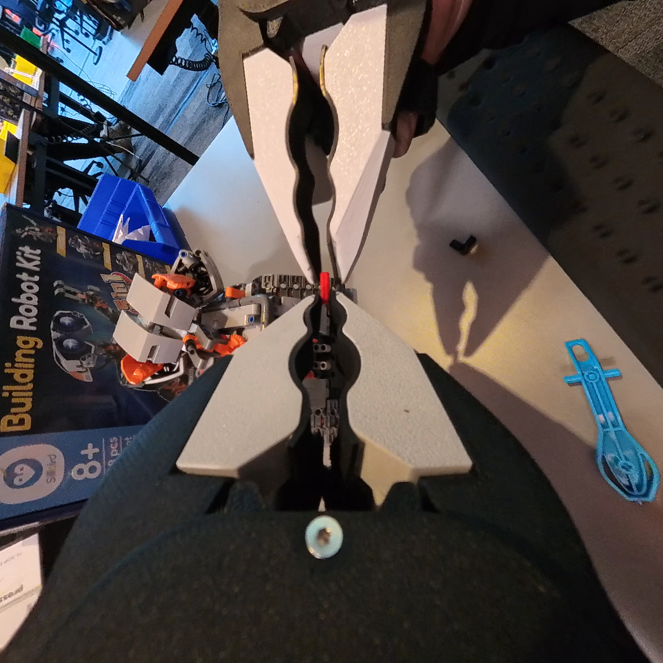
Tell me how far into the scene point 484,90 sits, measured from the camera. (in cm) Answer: 25.1 cm
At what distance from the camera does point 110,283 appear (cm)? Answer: 36.9 cm
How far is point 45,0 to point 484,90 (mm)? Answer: 6074 mm
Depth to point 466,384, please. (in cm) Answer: 24.6 cm
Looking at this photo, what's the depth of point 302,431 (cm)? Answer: 7.1 cm
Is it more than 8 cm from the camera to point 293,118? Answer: yep
